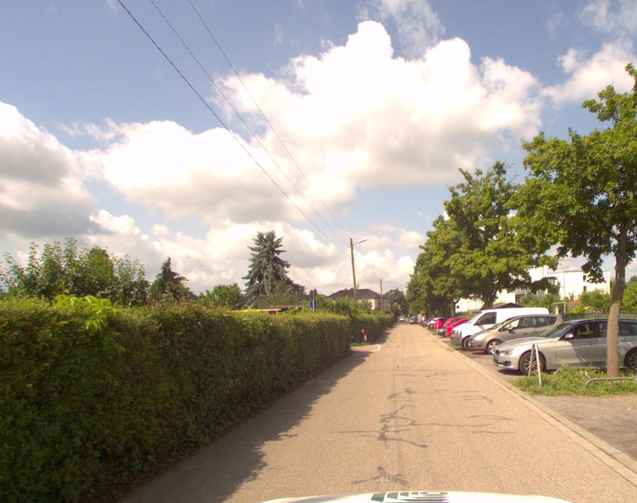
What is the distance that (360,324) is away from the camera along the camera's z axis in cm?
2824

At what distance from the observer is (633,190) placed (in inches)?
357

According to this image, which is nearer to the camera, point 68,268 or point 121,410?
point 121,410

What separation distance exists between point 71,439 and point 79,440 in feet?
0.91

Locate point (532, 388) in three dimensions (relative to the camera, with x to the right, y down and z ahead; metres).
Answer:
(4.32, 2.70, 8.66)

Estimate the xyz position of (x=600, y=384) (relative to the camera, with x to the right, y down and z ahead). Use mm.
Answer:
(5487, 2511, 8094)

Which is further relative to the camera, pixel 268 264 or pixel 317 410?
pixel 268 264

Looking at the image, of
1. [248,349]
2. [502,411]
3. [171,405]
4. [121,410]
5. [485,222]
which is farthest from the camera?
[485,222]

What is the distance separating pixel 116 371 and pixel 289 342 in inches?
241

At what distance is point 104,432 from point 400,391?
6.32 meters

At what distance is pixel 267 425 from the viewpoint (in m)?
6.80

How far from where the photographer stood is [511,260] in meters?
20.8

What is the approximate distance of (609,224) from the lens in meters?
9.94

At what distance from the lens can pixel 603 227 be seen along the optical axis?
374 inches

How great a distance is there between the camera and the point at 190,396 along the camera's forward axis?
19.3ft

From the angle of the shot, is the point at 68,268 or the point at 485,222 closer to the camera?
the point at 68,268

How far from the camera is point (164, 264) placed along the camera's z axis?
195ft

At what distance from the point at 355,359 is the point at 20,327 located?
14.9 m

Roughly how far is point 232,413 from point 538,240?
6843 mm

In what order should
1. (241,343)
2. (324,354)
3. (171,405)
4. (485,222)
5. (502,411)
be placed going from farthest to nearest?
1. (485,222)
2. (324,354)
3. (241,343)
4. (502,411)
5. (171,405)

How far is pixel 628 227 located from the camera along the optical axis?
10581mm

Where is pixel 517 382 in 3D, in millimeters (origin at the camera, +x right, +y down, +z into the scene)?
(4405, 2833, 9533)

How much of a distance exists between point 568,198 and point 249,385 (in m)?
7.32
